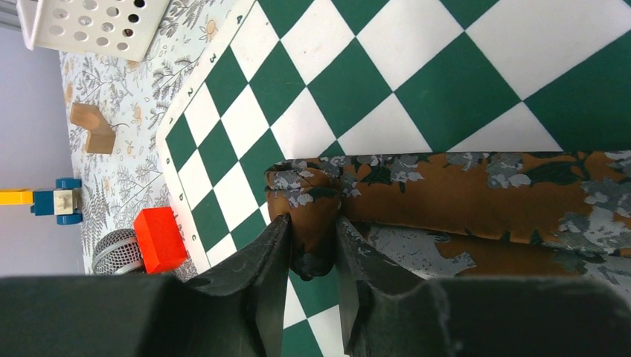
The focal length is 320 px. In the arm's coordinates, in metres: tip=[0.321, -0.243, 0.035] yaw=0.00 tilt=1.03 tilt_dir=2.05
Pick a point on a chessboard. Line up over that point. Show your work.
Chessboard: pixel (330, 77)
Where the gripper would land: (340, 217)
Gap right in the picture: about -0.006 m
Gap up in the picture: about 0.074 m
Picture right, in the arm's axes = (cos(yaw), sin(yaw)) = (cos(0.00), sin(0.00)) = (1.000, 0.000)
Picture up, in the arm's axes = (-sin(yaw), cos(yaw)) = (0.000, 1.000)
Move = gap right * picture right + gap up * picture up = -0.006 * (1.000, 0.000) + 0.074 * (0.000, 1.000) = (-0.006, 0.074) m
Goal = tip + move = (0.321, -0.243) + (-0.006, 0.074) = (0.315, -0.169) m
Distance to move = sqrt((-0.006)^2 + 0.074^2) = 0.074 m
Lined up before moving (within 0.02 m)? 0.074 >= 0.02, so no
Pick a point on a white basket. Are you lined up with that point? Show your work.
White basket: pixel (77, 26)
Where the gripper would land: (340, 217)
Gap right in the picture: about -0.209 m
Gap up in the picture: about 0.140 m
Picture right, in the arm's axes = (cos(yaw), sin(yaw)) = (cos(0.00), sin(0.00)) = (1.000, 0.000)
Picture up, in the arm's axes = (-sin(yaw), cos(yaw)) = (0.000, 1.000)
Move = gap right * picture right + gap up * picture up = -0.209 * (1.000, 0.000) + 0.140 * (0.000, 1.000) = (-0.209, 0.140) m
Goal = tip + move = (0.321, -0.243) + (-0.209, 0.140) = (0.112, -0.103) m
Distance to move = sqrt((-0.209)^2 + 0.140^2) = 0.252 m
Lined up (within 0.02 m)? 0.252 >= 0.02, so no
